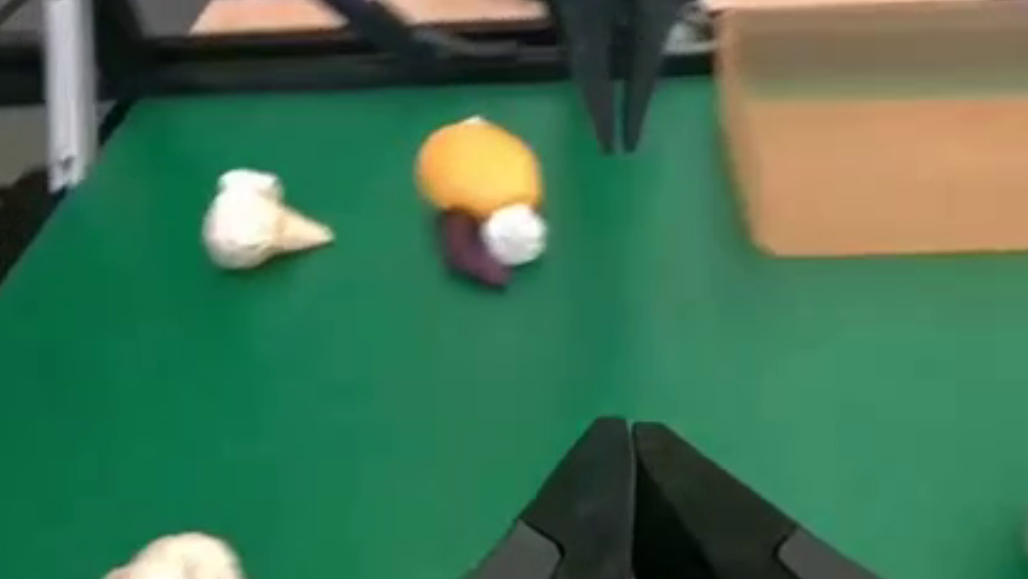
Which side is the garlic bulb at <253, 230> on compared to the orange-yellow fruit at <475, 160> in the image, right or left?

left

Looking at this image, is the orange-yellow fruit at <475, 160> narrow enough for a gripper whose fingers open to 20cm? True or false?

True.

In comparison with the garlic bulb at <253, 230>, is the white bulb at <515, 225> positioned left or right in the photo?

right

